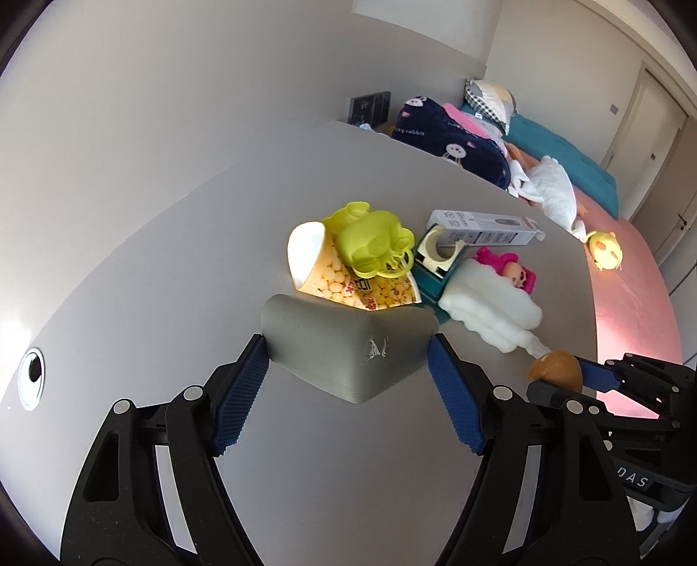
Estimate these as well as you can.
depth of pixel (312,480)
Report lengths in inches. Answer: 4.8 in
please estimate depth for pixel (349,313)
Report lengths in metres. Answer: 0.091 m
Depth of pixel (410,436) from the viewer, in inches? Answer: 5.7 in
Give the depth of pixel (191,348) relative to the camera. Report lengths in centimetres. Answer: 15.9 cm
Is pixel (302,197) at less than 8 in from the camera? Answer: Nope
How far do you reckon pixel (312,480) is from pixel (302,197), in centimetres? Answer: 25.3 cm
